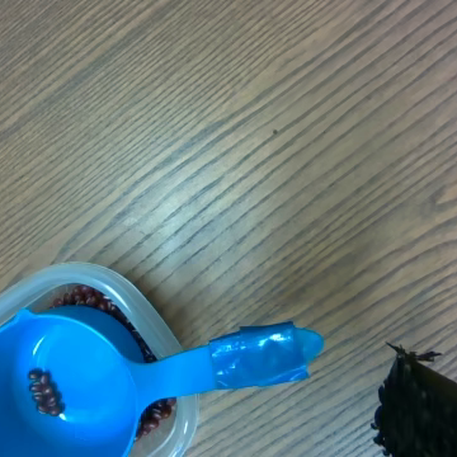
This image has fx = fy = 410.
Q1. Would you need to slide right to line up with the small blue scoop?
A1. no

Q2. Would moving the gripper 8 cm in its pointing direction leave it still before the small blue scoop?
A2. yes

